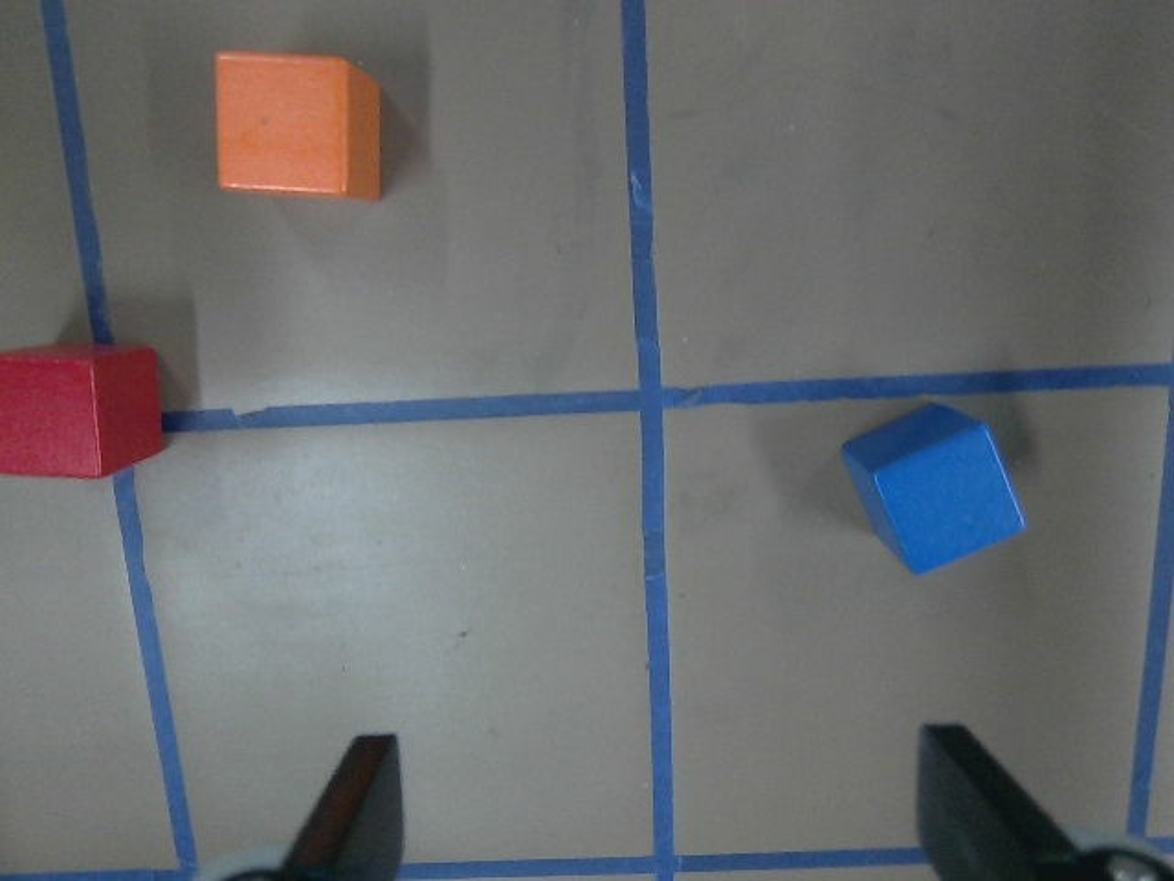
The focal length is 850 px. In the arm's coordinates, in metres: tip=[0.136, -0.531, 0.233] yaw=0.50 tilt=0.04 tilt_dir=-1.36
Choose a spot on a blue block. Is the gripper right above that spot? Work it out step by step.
Blue block: at (927, 472)
Spot straight below the gripper: (626, 494)
Gap right in the picture ≈ 0.117 m
Gap up in the picture ≈ 0.018 m
Picture right, in the arm's axes = (cos(yaw), sin(yaw)) = (cos(0.50), sin(0.50)) = (0.878, 0.479)
Picture up, in the arm's axes = (-sin(yaw), cos(yaw)) = (-0.479, 0.878)
Move = gap right × picture right + gap up × picture up = 0.117 × (0.878, 0.479) + 0.018 × (-0.479, 0.878) = (0.094, 0.072) m
Goal = tip + move = (0.136, -0.531) + (0.094, 0.072) = (0.230, -0.459) m
Length of the move = √(0.094² + 0.072²) = 0.118 m
Lined up (within 0.02 m)? 0.118 ≥ 0.02, so no
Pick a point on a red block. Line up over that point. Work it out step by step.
Red block: at (79, 404)
Spot straight below the gripper: (626, 494)
Gap right in the picture ≈ -0.217 m
Gap up in the picture ≈ 0.050 m
Picture right, in the arm's axes = (cos(yaw), sin(yaw)) = (cos(0.50), sin(0.50)) = (0.878, 0.479)
Picture up, in the arm's axes = (-sin(yaw), cos(yaw)) = (-0.479, 0.878)
Move = gap right × picture right + gap up × picture up = -0.217 × (0.878, 0.479) + 0.050 × (-0.479, 0.878) = (-0.214, -0.060) m
Goal = tip + move = (0.136, -0.531) + (-0.214, -0.060) = (-0.078, -0.591) m
Length of the move = √((-0.214)² + (-0.060)²) = 0.222 m
Lined up before the move (within 0.02 m)? 0.222 ≥ 0.02, so no
